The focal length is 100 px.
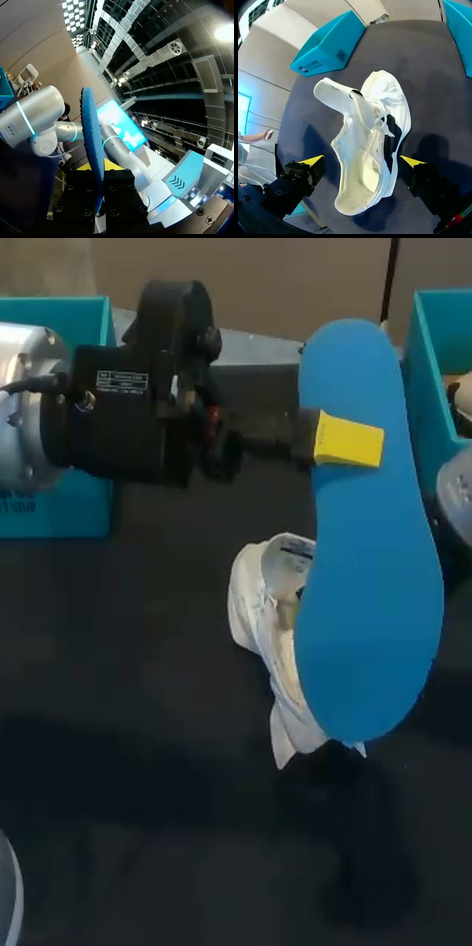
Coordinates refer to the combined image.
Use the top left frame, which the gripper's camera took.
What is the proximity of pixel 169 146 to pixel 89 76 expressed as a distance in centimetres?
710.9

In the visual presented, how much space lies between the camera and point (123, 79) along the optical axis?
22.166ft

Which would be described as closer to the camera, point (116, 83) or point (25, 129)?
point (25, 129)

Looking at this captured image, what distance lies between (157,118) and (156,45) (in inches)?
189.50

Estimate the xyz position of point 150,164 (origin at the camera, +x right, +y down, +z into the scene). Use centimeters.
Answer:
(105.2, 141.3, 278.5)

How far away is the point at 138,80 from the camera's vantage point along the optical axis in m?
6.406

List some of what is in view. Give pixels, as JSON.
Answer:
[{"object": "insole", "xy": [92, 141]}]

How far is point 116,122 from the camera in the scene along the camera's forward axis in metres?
1.870

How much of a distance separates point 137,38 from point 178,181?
5278 millimetres

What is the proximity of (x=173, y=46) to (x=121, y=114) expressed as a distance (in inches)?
124.85

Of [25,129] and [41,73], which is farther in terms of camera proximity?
[41,73]

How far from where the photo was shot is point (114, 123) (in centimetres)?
186.1

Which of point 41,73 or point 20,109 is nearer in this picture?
point 20,109

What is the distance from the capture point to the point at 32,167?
1.395 ft

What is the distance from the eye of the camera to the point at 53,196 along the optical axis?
1.029 meters

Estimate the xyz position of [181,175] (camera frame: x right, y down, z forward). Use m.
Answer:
(1.391, 1.172, 1.592)

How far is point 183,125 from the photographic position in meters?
5.251

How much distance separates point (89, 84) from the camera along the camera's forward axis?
219.6 cm
